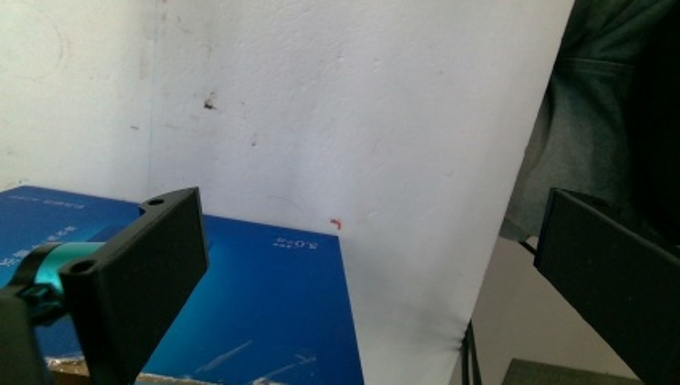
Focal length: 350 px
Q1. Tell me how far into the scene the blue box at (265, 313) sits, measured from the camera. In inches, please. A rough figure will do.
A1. 7 inches

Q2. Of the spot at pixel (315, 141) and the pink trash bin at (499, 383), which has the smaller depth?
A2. not found

